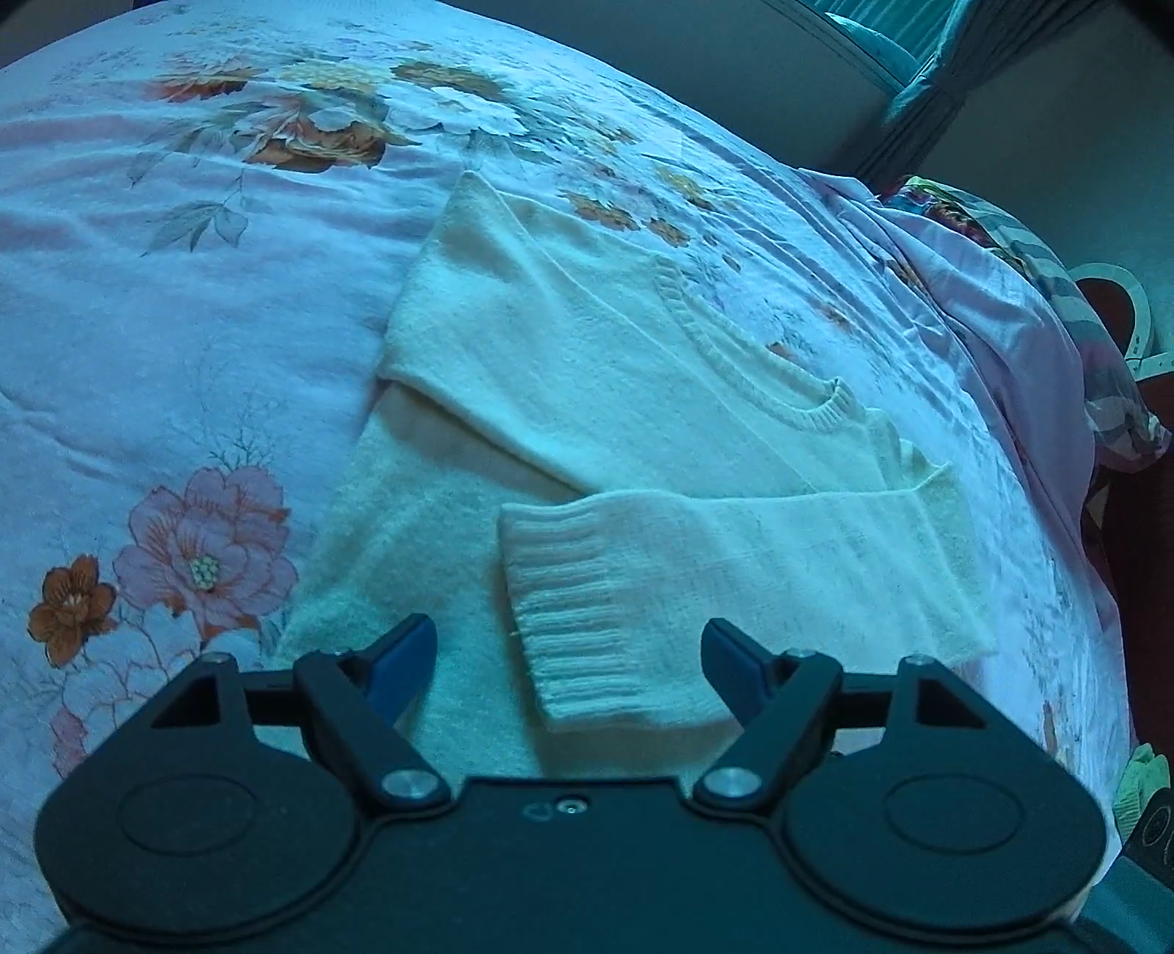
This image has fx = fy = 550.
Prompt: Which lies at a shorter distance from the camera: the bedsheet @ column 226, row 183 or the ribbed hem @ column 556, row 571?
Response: the ribbed hem

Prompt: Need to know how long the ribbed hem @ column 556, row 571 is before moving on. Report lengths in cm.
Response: 7.3cm

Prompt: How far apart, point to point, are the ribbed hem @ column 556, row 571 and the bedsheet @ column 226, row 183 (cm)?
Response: 27.3cm

